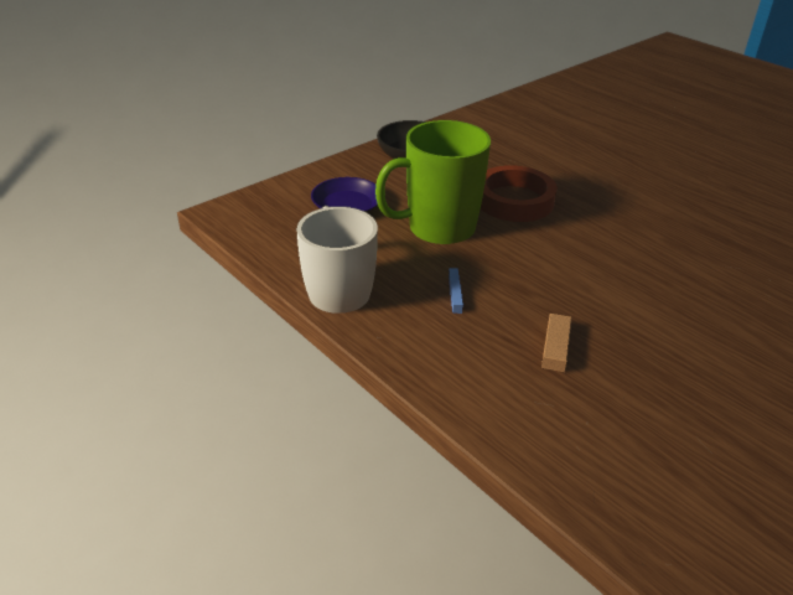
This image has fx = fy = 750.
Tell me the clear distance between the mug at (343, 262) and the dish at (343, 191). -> About 68 mm.
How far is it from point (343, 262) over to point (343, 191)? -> About 255 mm.
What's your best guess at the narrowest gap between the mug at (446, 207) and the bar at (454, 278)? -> About 62 mm.
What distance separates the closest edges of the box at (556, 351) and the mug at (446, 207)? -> About 165 mm.
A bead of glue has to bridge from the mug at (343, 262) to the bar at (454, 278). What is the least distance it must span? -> About 82 mm.
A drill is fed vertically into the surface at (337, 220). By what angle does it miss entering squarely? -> About 89°.
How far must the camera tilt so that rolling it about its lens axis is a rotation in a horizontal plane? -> About 52°.
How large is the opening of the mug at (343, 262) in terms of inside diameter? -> About 71 mm.
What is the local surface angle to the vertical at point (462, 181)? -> About 2°.
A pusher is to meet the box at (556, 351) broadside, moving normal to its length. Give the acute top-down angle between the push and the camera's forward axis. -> About 75°.
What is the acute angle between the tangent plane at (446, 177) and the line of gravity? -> About 2°.
